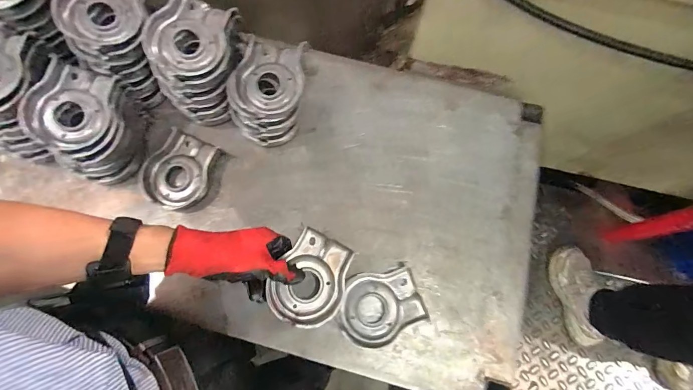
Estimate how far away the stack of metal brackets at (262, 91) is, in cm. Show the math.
Edge pixels: (267, 41), (267, 146)
True span: about 17.3 cm
Span in pixels = 146 - 41 = 105 px
Focal length: about 330 px
Depth = focal length * true span / span in pixels = 330 * 17.3 / 105 = 54.4 cm
